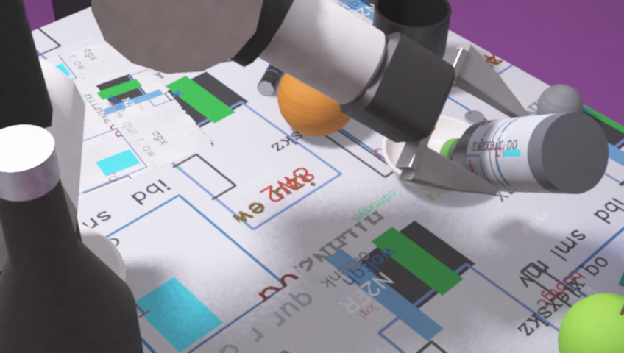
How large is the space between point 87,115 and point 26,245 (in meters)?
0.486

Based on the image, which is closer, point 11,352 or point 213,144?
point 11,352

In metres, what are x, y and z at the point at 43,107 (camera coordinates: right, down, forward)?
(-0.165, -0.042, 0.558)

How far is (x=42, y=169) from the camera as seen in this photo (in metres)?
0.379

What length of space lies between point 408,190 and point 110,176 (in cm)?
26.6

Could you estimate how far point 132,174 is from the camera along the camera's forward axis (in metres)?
0.813

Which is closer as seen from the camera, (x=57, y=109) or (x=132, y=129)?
(x=57, y=109)

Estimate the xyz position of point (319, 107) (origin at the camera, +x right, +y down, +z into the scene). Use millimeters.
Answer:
(7, -62, 813)

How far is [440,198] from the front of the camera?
80.3 cm

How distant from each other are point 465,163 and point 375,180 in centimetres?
16.6

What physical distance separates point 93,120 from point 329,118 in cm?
22.9

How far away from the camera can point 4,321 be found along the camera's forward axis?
1.411 ft

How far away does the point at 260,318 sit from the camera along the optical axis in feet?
2.292

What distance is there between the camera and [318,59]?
57.5 cm

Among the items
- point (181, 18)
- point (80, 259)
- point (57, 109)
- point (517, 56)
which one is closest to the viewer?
point (80, 259)

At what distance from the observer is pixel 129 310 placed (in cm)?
45.8

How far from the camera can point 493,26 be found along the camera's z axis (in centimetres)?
249.8
